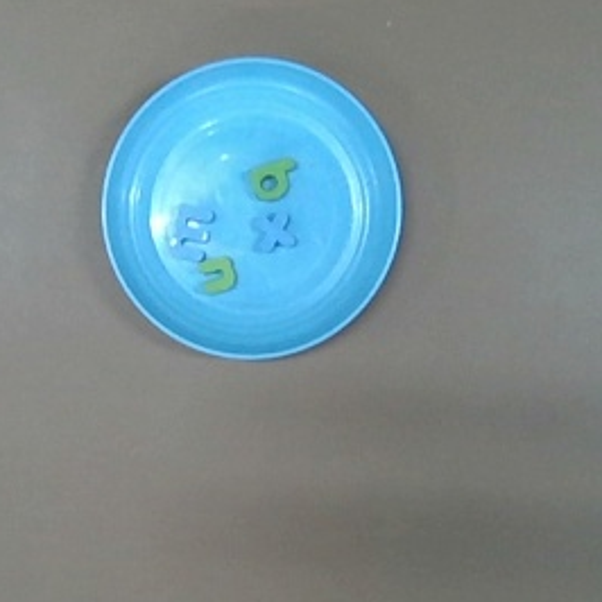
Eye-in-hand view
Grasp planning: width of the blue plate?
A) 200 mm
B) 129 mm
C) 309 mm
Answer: A) 200 mm
